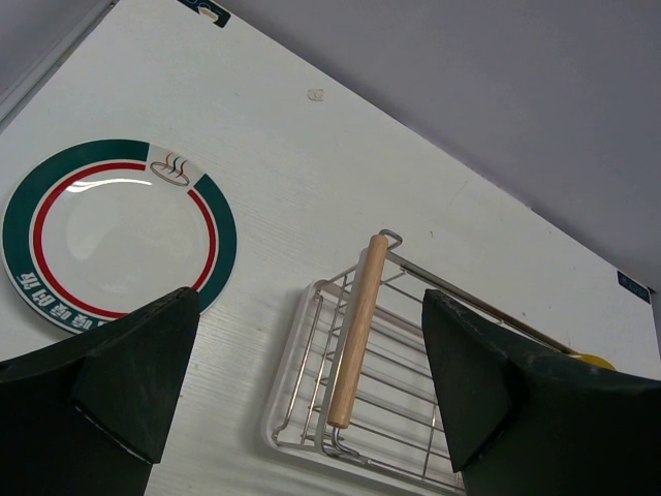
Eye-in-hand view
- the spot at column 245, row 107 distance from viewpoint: 52.2 cm.
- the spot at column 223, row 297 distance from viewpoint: 42.7 cm.
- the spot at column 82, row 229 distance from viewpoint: 37.4 cm.
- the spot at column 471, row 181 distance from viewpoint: 69.2 cm.
